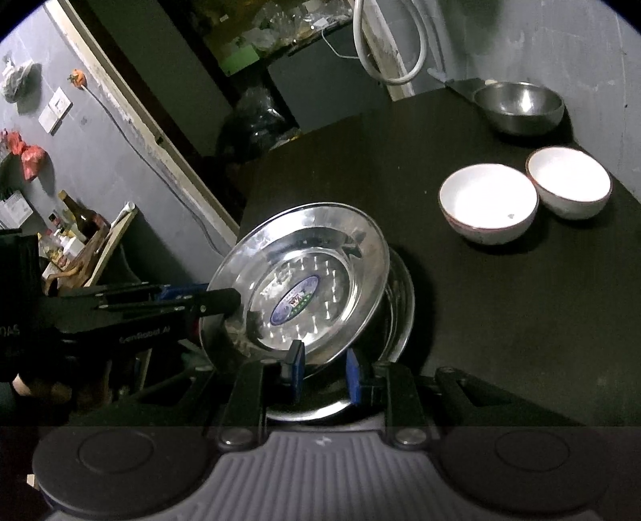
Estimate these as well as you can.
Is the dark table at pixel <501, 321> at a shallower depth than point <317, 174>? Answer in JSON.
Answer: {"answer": true}
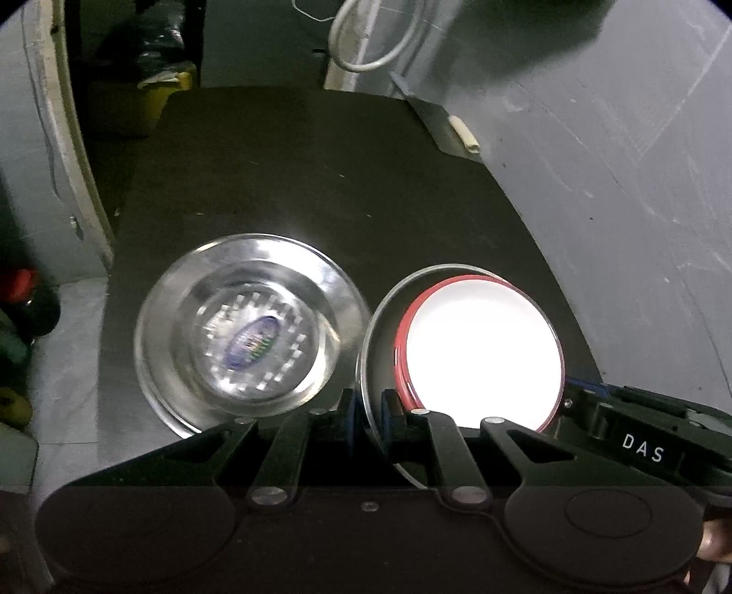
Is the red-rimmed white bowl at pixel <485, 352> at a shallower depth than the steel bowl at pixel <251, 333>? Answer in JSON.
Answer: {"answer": true}
